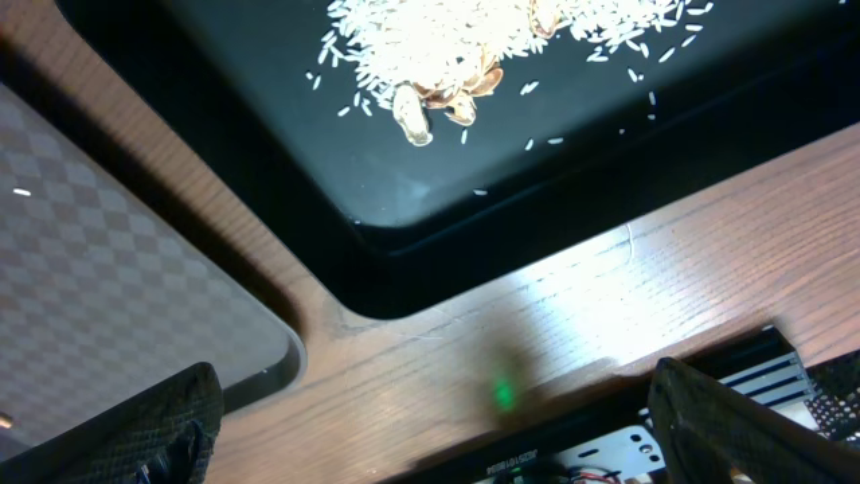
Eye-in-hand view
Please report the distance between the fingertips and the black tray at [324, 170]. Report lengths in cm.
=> Roughly 14.2 cm.
